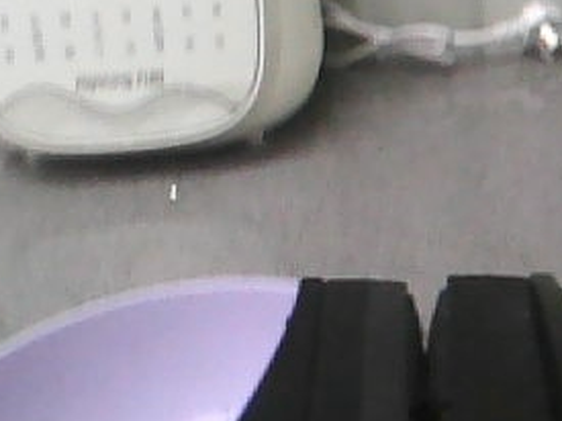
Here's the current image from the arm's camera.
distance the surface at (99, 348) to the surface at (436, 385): 223 mm
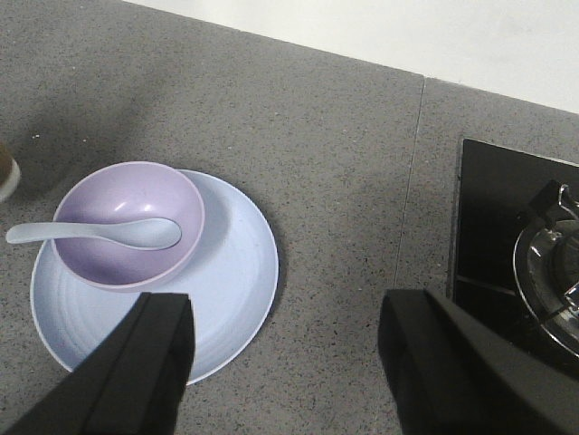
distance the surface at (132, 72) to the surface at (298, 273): 351 mm
